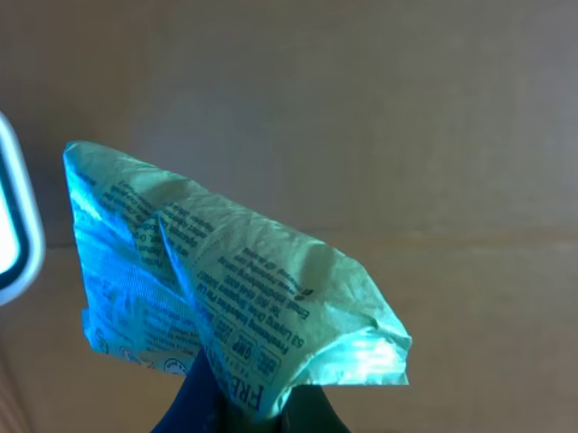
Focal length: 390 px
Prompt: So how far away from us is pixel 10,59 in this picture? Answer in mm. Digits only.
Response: 197

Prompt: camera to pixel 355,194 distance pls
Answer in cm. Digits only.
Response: 20.3

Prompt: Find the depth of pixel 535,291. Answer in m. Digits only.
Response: 0.210

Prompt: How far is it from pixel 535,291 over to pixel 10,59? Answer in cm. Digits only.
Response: 30.3

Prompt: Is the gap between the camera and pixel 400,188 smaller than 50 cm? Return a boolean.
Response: true

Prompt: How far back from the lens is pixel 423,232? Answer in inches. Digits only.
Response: 8.1

